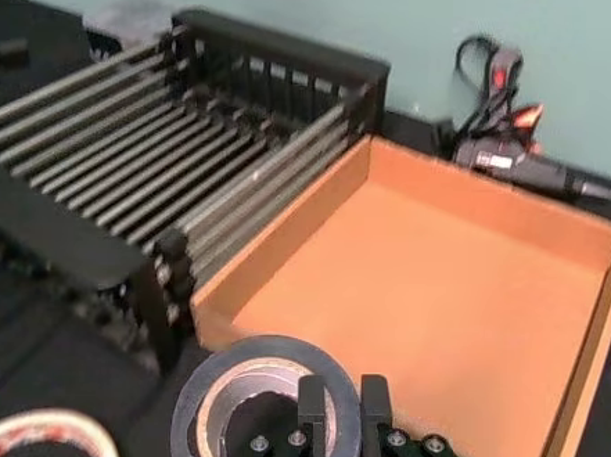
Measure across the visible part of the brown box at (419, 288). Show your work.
Real size: about 20.0 cm
Endpoints: (286, 212), (595, 389)
Size in pixels = sqrt((595 - 286)^2 + (389 - 212)^2) = 356 px
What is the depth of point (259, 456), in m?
0.147
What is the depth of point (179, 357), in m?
0.315
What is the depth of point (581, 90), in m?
0.429
